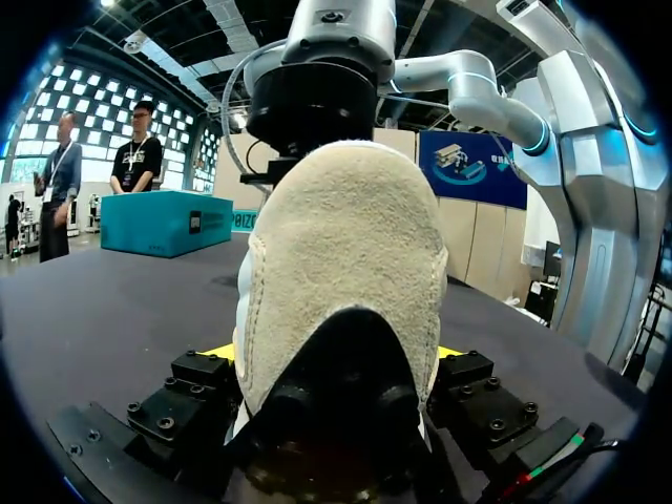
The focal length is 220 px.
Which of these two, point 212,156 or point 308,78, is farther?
point 212,156

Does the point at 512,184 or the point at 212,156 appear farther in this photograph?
the point at 212,156

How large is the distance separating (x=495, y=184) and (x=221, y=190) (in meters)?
2.96

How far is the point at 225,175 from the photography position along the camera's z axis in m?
2.39

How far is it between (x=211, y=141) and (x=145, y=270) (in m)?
8.13

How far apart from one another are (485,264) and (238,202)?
3009mm

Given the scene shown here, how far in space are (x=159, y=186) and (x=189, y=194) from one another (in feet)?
9.53

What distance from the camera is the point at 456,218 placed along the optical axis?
214.1cm

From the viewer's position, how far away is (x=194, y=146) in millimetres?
5643

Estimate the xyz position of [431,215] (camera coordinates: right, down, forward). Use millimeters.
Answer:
(27, -12, 58)

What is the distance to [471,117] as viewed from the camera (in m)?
0.34

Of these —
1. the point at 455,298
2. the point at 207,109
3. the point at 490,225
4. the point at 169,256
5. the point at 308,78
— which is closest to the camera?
the point at 308,78

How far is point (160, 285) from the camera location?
0.23 m

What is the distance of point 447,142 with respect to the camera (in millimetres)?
1622

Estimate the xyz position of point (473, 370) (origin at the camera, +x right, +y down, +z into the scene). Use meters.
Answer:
(0.051, 0.042, 0.062)

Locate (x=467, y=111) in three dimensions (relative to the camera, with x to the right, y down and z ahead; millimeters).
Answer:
(282, -306, 329)

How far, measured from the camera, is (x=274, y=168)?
0.505ft

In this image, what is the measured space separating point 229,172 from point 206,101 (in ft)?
16.79

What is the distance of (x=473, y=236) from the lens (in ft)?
6.98

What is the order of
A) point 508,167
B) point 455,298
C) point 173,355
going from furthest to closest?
1. point 508,167
2. point 455,298
3. point 173,355

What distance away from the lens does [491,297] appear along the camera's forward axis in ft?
1.10

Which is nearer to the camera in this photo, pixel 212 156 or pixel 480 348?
pixel 480 348

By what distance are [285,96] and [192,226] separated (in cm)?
47.9
